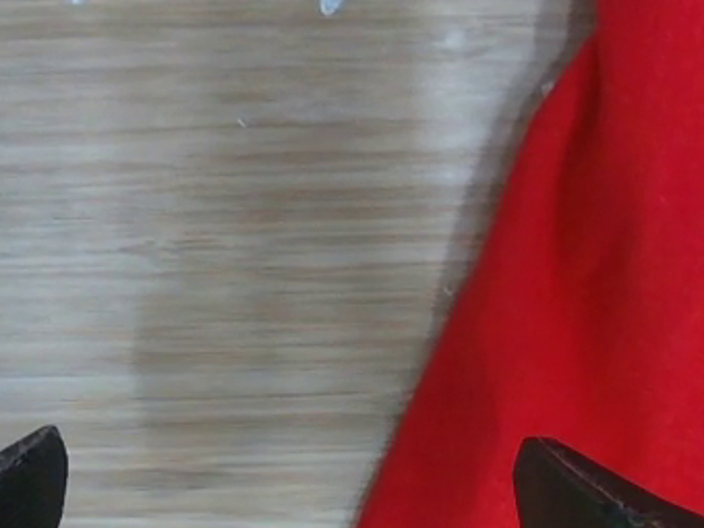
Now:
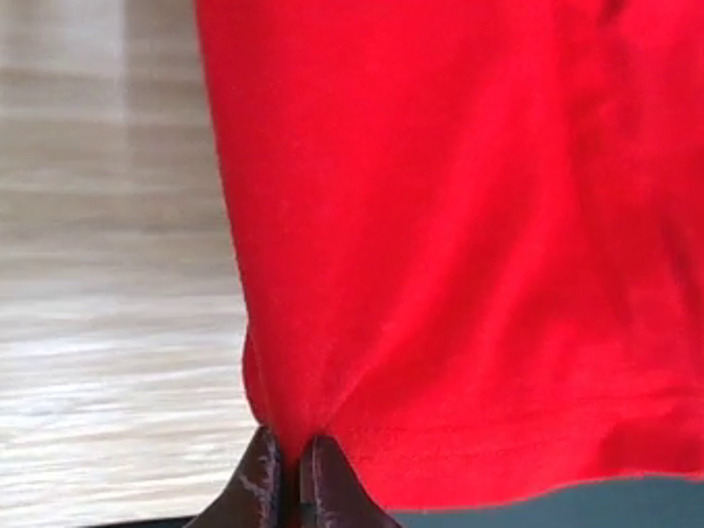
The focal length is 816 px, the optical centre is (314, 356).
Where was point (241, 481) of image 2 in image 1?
on the gripper
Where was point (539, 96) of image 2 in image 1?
out of view
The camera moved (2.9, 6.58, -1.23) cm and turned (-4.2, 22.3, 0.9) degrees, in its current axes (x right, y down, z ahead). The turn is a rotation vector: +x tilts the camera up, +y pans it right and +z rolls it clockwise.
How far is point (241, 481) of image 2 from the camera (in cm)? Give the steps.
Match in image 1: it moves with the camera, so can't triangulate
Depth by eye ≈ 11.9 cm
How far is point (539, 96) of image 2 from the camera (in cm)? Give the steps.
Match in image 1: out of view, so can't triangulate
Depth by eye ≈ 23.6 cm
